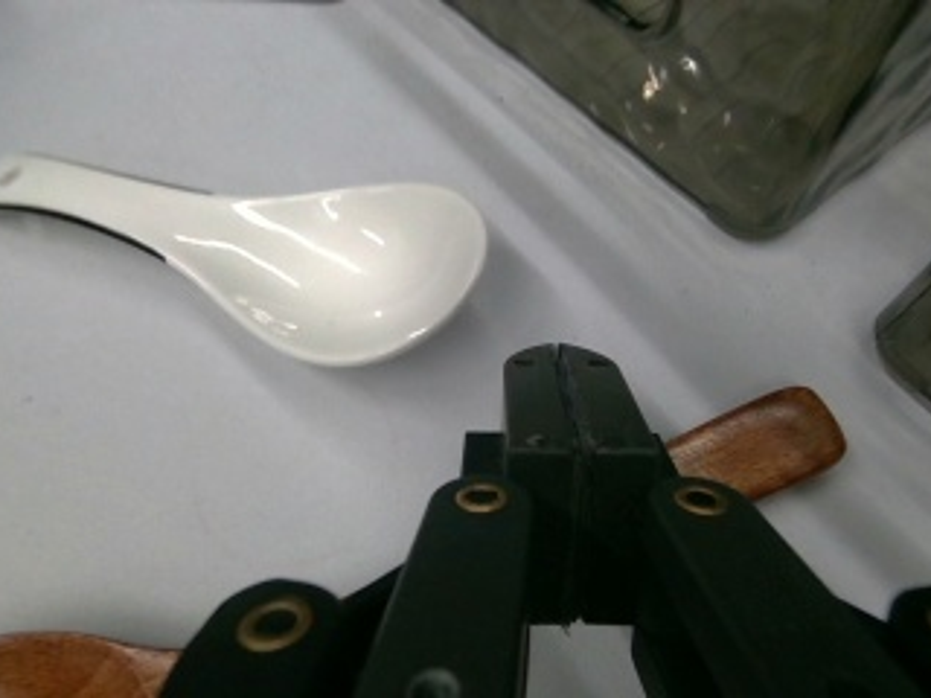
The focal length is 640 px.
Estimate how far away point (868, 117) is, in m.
0.113
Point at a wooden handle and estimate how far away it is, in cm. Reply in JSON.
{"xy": [763, 437], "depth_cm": 11.0}
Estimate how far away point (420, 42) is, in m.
0.169
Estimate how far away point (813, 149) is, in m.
0.113
